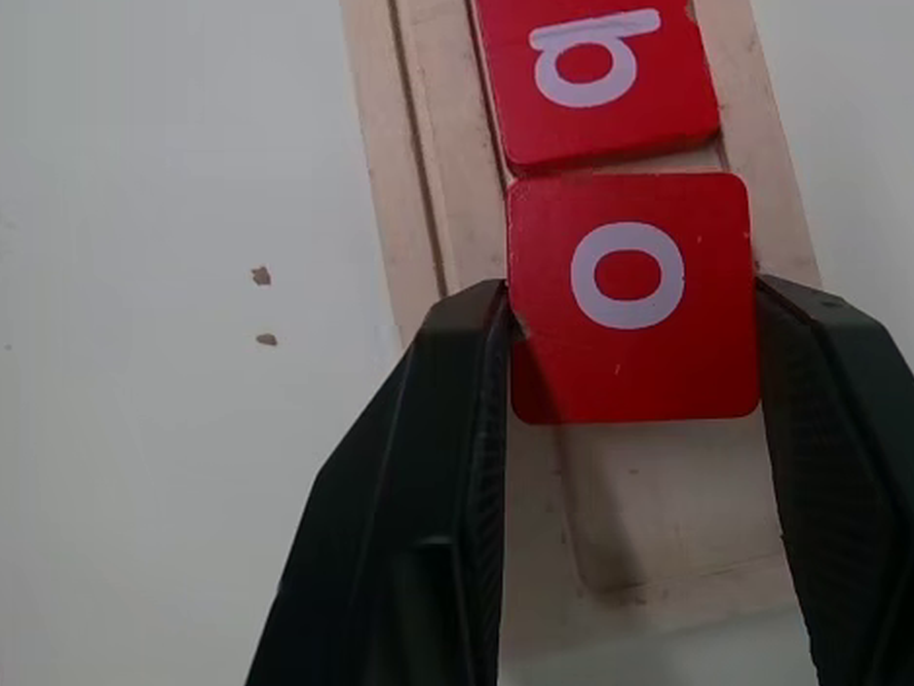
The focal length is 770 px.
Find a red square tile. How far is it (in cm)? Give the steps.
Pixel: (597, 71)
Edges: (490, 74), (699, 33)
Apparent span = √((699 − 490)² + (74 − 33)²) = 213 px
Actual span ≈ 3.3 cm
Distance = focal length × actual span ÷ apparent span = 770 × 3.3 ÷ 213 = 11.9 cm
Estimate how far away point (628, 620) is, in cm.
11.5
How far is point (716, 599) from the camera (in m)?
0.12
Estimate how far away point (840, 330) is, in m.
0.08
